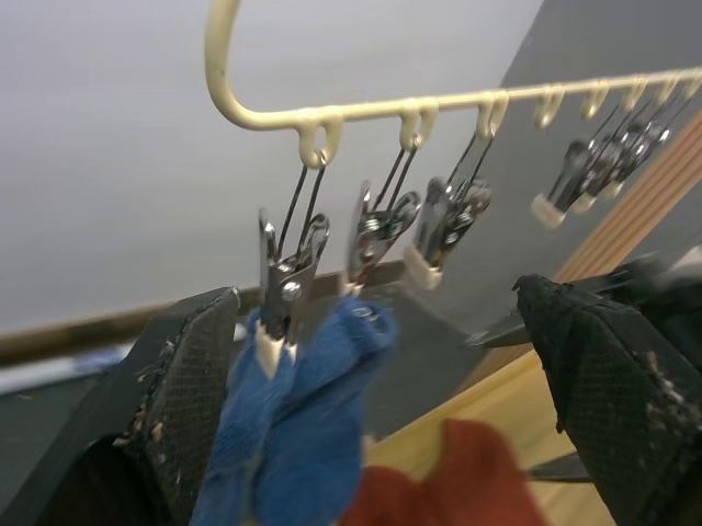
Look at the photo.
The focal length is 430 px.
Prompt: What is the distance between the camera and the spot at (210, 298)? Answer in centimeters.
Response: 9.4

Prompt: What is the distance between the camera and the spot at (463, 466)? Answer in centimeters.
Response: 31.3

Prompt: What is the distance between the camera and the spot at (429, 281)? Answer in centimeters.
Response: 20.9

Prompt: What is the distance between the camera and the spot at (611, 250)? Answer in centimeters.
Response: 50.9

